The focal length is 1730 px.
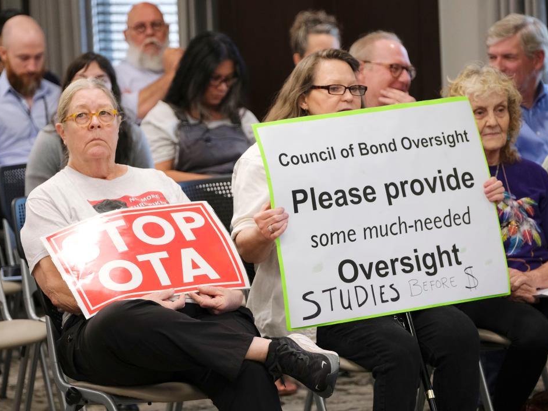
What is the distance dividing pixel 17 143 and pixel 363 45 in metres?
2.88

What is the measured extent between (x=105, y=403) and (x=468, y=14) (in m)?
8.15

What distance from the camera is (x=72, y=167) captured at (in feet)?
19.0

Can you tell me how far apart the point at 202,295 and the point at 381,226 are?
0.59 metres

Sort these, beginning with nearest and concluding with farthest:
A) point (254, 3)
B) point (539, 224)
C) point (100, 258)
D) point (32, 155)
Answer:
1. point (100, 258)
2. point (539, 224)
3. point (32, 155)
4. point (254, 3)

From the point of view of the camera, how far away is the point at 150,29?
12.3 metres

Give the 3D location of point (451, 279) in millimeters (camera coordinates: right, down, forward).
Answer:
(557, 232, 5418)

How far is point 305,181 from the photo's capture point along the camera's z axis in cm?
519

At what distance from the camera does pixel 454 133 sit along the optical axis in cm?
559

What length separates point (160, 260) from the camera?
5.12 meters

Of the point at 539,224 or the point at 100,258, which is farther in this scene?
the point at 539,224

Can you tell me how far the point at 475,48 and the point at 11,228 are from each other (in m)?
5.01

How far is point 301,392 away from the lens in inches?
309

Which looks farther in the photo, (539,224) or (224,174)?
(224,174)

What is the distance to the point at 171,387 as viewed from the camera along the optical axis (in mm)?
4902

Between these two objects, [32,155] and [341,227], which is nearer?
[341,227]

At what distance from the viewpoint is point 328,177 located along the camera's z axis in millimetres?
5242

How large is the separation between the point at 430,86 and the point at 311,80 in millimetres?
7454

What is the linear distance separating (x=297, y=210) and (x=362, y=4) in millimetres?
8770

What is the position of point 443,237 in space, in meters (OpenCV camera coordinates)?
(0.53, 0.10, 5.44)

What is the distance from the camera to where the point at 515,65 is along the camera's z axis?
367 inches

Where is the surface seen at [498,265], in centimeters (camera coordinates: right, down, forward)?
(72, 19, 556)

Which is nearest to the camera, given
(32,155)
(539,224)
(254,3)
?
(539,224)
